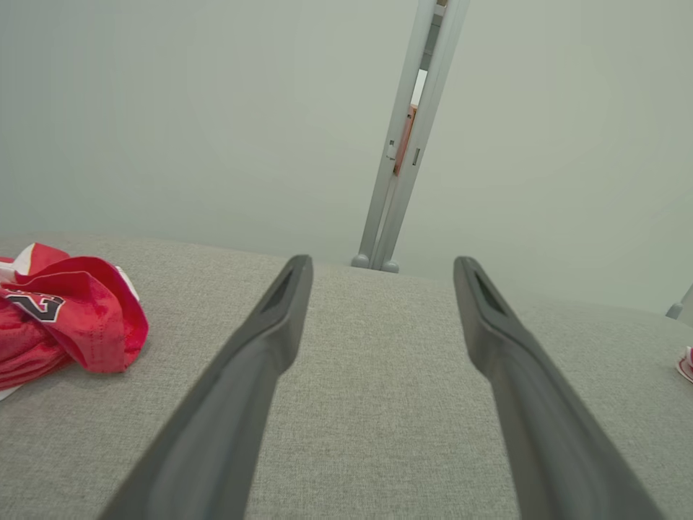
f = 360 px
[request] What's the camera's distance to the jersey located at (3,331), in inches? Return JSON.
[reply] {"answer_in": 8.3}
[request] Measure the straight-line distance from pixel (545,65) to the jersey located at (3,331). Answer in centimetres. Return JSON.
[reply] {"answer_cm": 85.7}
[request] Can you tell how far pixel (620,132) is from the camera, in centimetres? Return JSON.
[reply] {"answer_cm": 72.2}
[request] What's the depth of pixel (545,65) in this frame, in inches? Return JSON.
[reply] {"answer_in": 25.6}
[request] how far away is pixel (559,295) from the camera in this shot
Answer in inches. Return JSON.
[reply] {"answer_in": 36.1}
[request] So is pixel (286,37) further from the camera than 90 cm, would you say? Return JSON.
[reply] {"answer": false}
